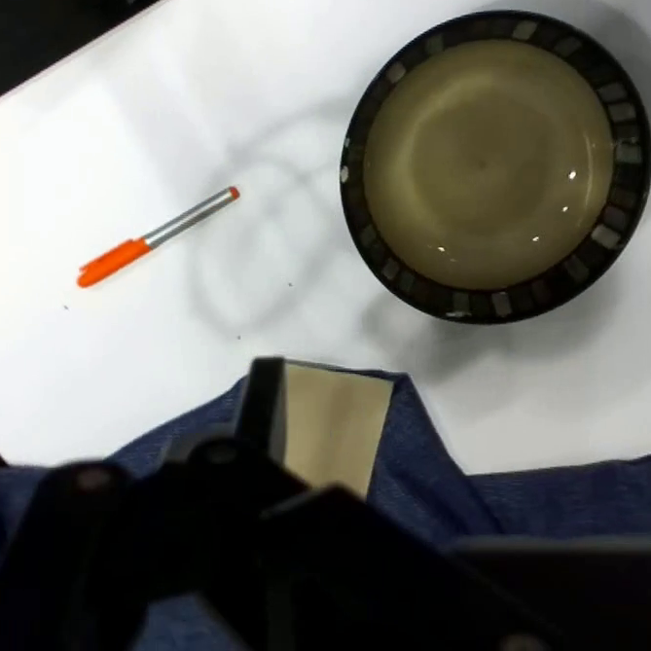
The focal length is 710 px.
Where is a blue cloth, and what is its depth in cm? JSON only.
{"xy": [559, 500], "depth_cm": 62.3}
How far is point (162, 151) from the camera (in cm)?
49.6
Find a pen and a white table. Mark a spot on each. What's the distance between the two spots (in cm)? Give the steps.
Pen: pixel (159, 235), depth: about 51.8 cm
White table: pixel (102, 360), depth: about 55.2 cm
Offset in the image plane: about 10.7 cm
Depth offset = 55.2 - 51.8 = 3.4 cm
Total distance = sqrt(offset in the image plane^2 + depth offset^2) = sqrt(10.7^2 + 3.4^2) = 11.2 cm
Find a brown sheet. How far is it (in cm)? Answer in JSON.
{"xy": [336, 428], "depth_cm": 57.4}
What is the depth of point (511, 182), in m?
0.512
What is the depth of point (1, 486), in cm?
56.7
